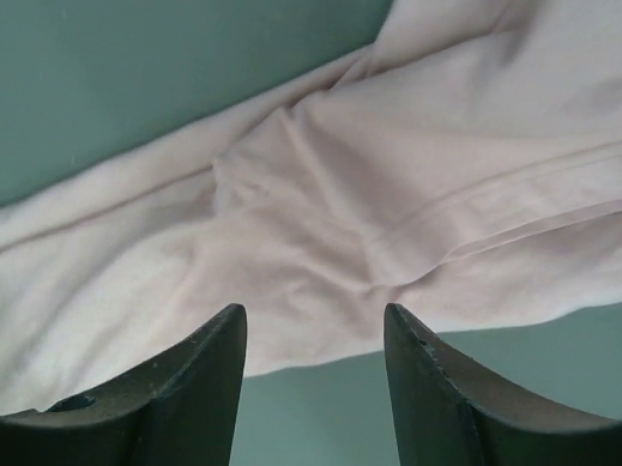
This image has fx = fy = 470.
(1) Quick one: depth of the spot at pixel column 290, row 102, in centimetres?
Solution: Along the camera's viewing axis, the spot at pixel column 290, row 102 is 23.3 centimetres out.
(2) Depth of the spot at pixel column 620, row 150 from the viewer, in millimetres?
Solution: From the lens, the spot at pixel column 620, row 150 is about 190 millimetres away.
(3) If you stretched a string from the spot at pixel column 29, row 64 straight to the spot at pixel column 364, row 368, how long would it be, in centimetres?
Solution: Measured in 3D, the distance from the spot at pixel column 29, row 64 to the spot at pixel column 364, row 368 is 26.3 centimetres.
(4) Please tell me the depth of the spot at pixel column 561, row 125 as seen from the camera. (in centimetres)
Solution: The distance between the lens and the spot at pixel column 561, row 125 is 19.3 centimetres.
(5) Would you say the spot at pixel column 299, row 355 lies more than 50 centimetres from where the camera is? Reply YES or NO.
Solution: NO
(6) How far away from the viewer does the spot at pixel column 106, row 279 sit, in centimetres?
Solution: Measured from the camera, the spot at pixel column 106, row 279 is 27.8 centimetres away.
